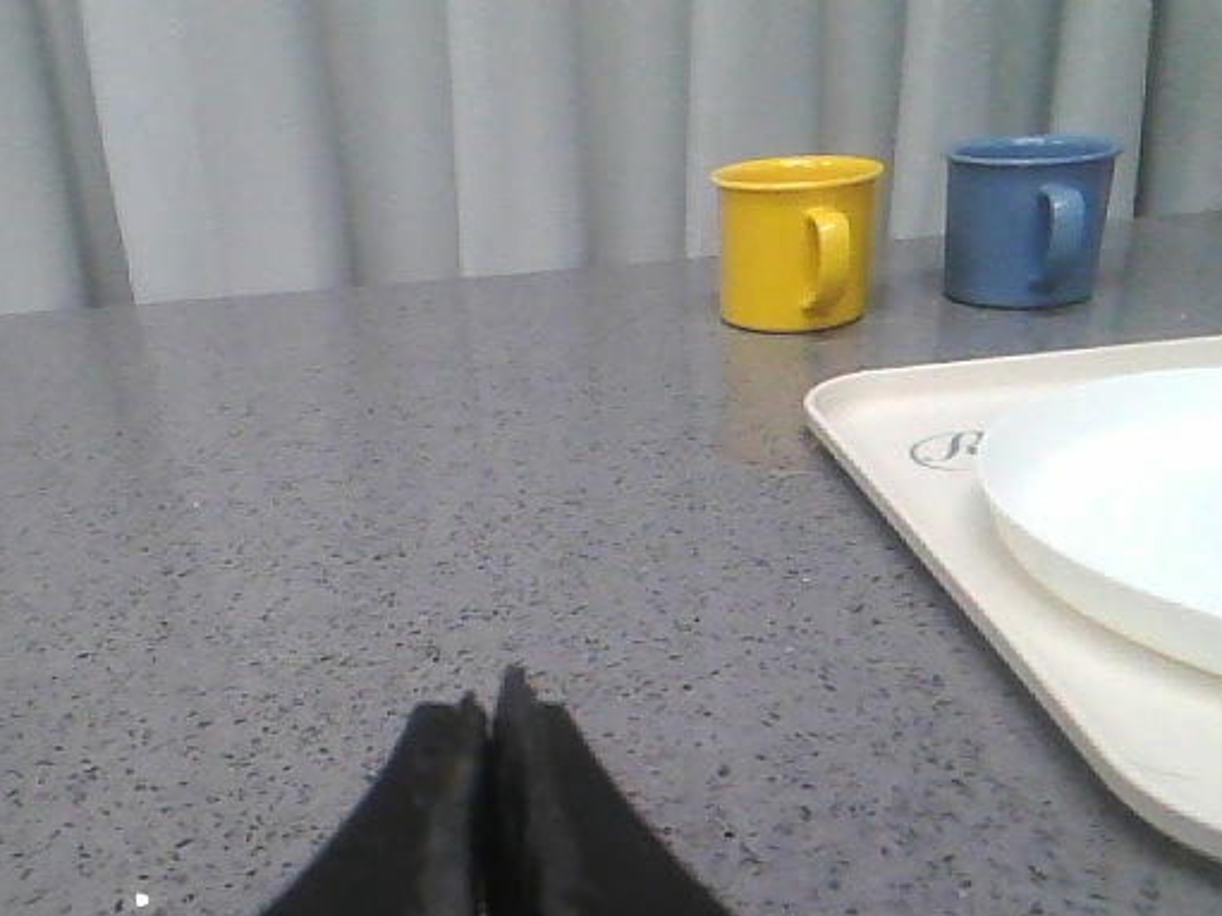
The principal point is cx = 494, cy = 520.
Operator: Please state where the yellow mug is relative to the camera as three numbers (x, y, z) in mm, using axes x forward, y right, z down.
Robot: (523, 135, -136)
